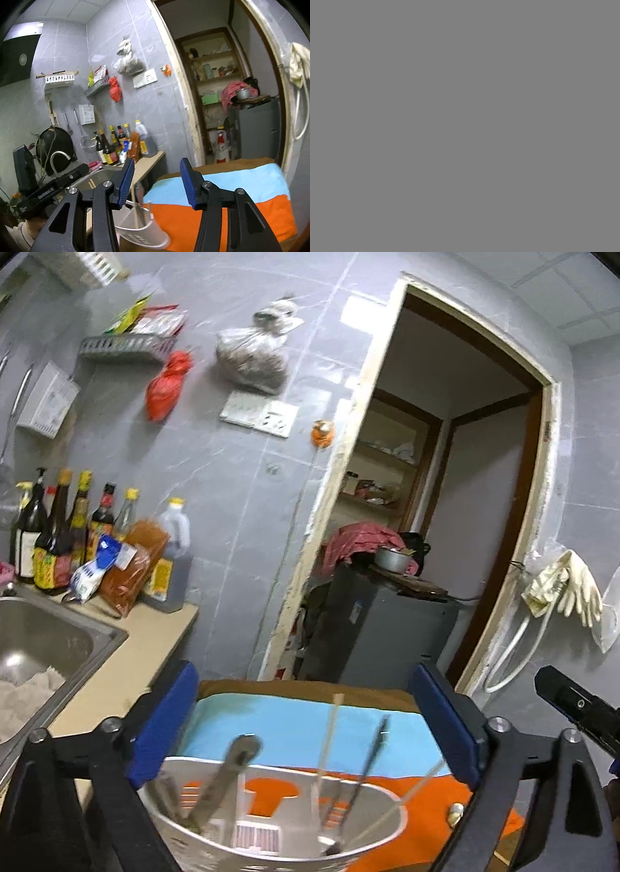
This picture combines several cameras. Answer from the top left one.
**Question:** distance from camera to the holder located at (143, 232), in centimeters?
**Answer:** 15.9 centimeters

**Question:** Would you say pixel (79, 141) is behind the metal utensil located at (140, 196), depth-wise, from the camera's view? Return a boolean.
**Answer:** True

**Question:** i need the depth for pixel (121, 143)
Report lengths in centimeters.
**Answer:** 89.0 centimeters

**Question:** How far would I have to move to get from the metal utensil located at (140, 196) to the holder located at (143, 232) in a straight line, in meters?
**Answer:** 0.078 meters

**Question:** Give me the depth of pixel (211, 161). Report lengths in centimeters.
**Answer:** 175.8 centimeters

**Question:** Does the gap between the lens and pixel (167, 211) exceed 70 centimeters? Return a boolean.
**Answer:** False

